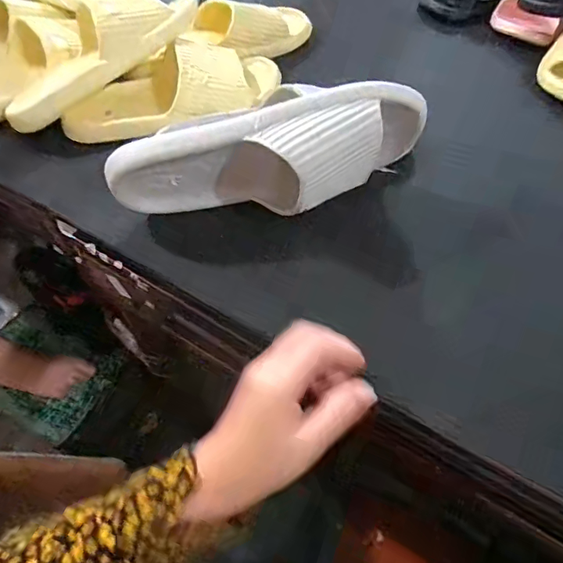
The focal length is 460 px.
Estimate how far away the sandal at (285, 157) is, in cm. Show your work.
Edge pixels: (125, 207), (424, 98)
Real size ≈ 27.1 cm
Size in pixels = √((424 - 125)² + (207 - 98)²) = 318 px
Depth = focal length × real size / size in pixels = 460 × 27.1 / 318 = 39.2 cm
